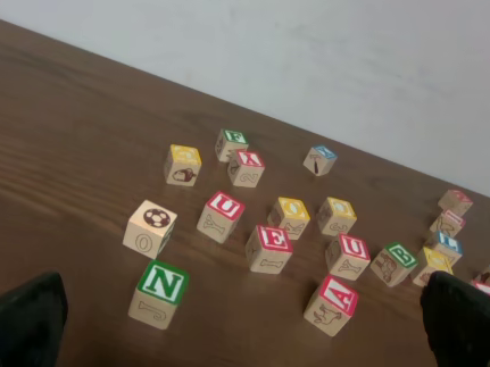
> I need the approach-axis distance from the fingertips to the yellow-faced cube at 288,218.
The axial distance from the jaws to the yellow-faced cube at 288,218 is 234 mm.
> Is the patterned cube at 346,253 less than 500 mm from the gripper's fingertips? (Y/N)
Y
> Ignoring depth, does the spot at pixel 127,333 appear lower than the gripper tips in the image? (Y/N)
Y.
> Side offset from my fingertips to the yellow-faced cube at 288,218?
The side offset from the fingertips to the yellow-faced cube at 288,218 works out to 46 mm right.
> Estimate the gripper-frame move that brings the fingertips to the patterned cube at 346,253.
The TCP reaches the patterned cube at 346,253 after a tool-frame translation of 99 mm right, 159 mm down and 205 mm forward.
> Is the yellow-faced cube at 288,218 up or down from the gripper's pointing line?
For pointing at the yellow-faced cube at 288,218, the required vertical shift in the tool frame is down.
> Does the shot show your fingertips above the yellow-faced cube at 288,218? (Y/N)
N.
